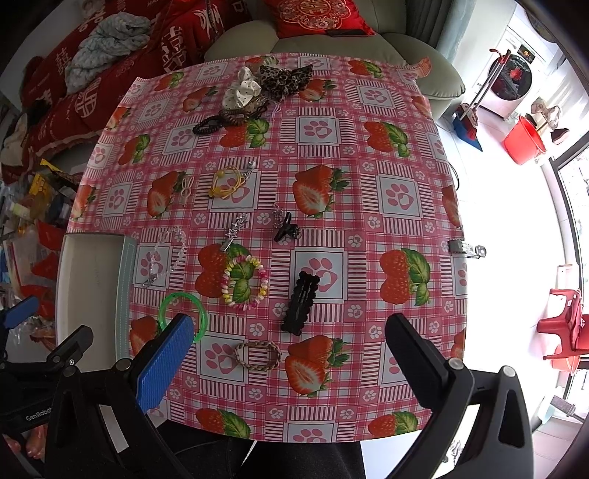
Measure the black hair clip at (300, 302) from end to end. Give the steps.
Real size ≈ 8.0 cm
Endpoints: (290, 333), (310, 274)
Size in the image = sqrt((310 - 290)^2 + (333 - 274)^2) = 62 px
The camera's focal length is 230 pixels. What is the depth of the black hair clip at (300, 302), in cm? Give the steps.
Depth = focal length * real size / size in the image = 230 * 8.0 / 62 = 29.7 cm
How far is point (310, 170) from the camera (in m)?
0.33
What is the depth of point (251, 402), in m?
0.26
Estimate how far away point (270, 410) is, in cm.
25.5
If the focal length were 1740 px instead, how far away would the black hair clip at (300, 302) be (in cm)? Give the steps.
Depth = focal length * real size / size in the image = 1740 * 8.0 / 62 = 224.5 cm
